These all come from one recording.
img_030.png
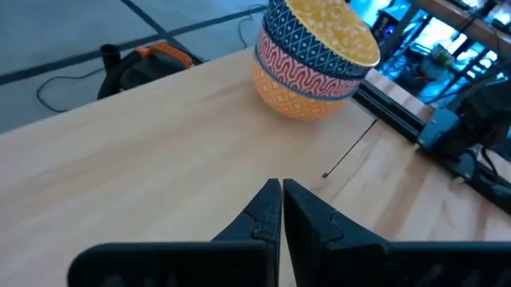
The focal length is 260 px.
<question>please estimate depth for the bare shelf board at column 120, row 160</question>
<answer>About 217 millimetres.</answer>
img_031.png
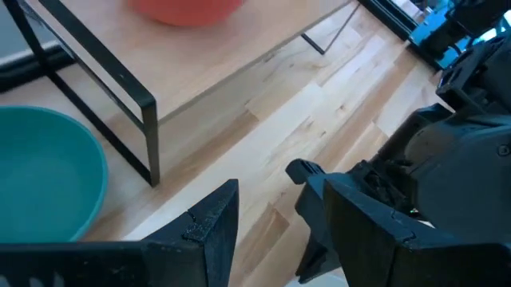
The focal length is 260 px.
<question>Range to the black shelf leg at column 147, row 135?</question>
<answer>Roughly 198 millimetres.</answer>
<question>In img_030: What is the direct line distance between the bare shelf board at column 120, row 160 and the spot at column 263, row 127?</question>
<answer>Roughly 146 millimetres.</answer>
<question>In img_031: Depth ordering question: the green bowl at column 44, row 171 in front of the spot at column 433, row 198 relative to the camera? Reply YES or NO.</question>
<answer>NO.</answer>
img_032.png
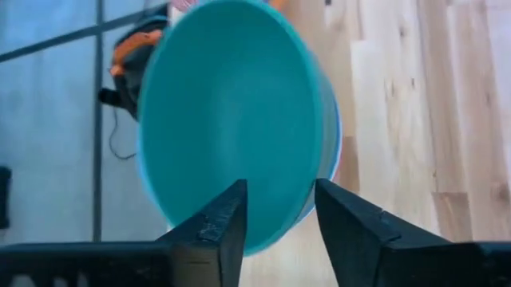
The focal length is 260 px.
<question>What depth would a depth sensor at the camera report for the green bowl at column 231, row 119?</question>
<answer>Estimated at 204 millimetres.</answer>
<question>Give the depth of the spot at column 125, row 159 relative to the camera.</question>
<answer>Maybe 1523 millimetres.</answer>
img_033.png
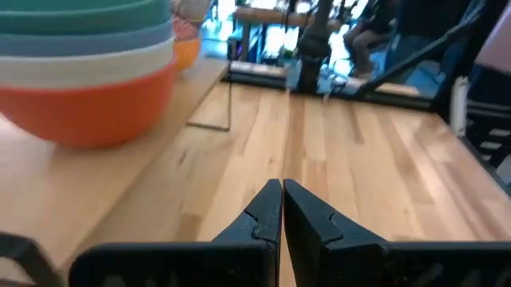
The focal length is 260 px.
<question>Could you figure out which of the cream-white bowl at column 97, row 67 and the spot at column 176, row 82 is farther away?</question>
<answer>I'd go with the spot at column 176, row 82.</answer>
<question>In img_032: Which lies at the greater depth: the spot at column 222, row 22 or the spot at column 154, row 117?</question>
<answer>The spot at column 154, row 117.</answer>
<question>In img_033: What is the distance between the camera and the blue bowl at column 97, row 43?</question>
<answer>Estimated at 170 millimetres.</answer>
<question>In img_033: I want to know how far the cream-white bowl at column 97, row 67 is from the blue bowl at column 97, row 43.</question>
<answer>About 16 millimetres apart.</answer>
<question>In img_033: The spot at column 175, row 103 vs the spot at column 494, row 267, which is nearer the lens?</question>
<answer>That's the spot at column 494, row 267.</answer>
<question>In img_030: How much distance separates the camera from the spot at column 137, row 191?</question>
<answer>Roughly 205 millimetres.</answer>
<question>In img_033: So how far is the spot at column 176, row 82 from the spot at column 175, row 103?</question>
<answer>Close to 74 millimetres.</answer>
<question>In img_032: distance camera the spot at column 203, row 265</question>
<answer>Looks like 48 millimetres.</answer>
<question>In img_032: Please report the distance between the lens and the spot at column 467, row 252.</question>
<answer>Approximately 38 millimetres.</answer>
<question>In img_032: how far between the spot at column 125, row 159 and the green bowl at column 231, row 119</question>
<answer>About 1528 millimetres.</answer>
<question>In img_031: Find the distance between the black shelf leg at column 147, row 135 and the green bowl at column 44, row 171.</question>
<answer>It's about 173 millimetres.</answer>
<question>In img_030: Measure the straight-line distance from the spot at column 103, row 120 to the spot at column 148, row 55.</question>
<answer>The distance is about 766 millimetres.</answer>
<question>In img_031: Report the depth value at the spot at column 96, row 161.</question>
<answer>Depth: 255 millimetres.</answer>
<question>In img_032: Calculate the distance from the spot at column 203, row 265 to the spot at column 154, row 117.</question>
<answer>approx 165 millimetres</answer>
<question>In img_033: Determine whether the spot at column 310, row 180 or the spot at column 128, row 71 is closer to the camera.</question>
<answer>Going with the spot at column 128, row 71.</answer>
